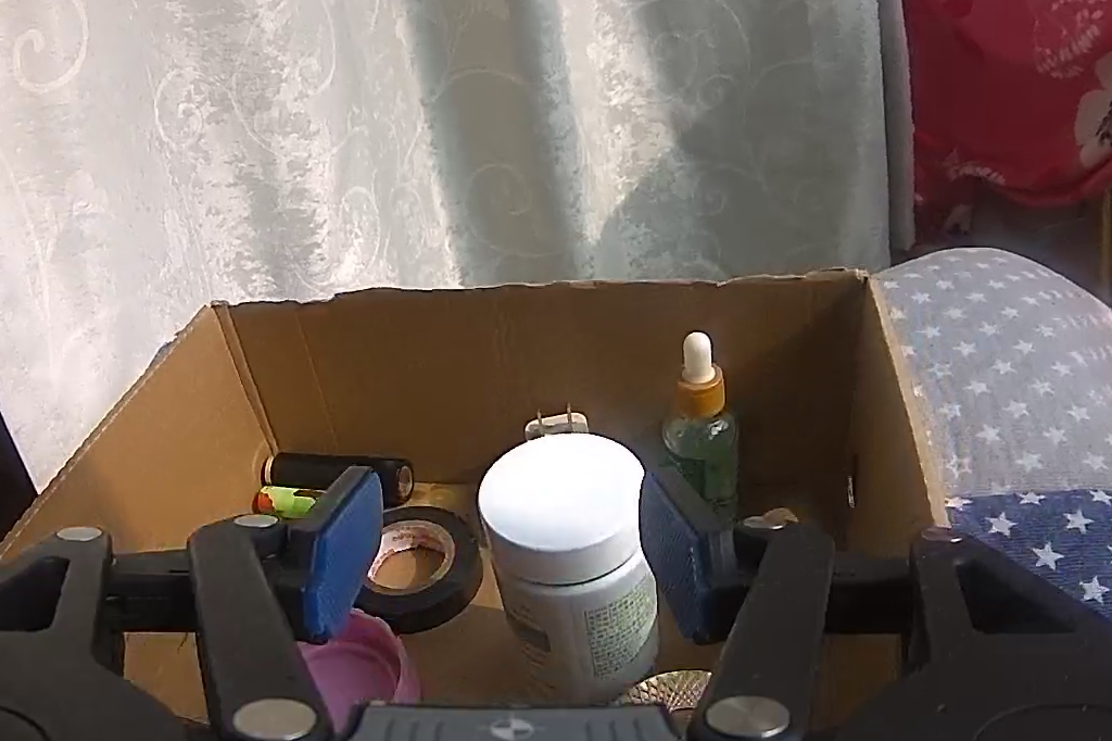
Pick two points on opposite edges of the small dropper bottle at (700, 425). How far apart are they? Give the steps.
Physical size ~ 3.0 cm
Edge pixels: (662, 425), (736, 425)
Size in pixels = 736 - 662 = 74 px
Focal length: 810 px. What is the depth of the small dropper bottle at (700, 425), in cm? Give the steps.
Depth = focal length * physical size / size in pixels = 810 * 3.0 / 74 = 32.8 cm
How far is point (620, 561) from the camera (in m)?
0.224
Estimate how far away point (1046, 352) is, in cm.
39.1
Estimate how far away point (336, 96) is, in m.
0.669
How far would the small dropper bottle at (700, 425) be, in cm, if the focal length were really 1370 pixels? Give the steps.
Depth = focal length * physical size / size in pixels = 1370 * 3.0 / 74 = 55.5 cm
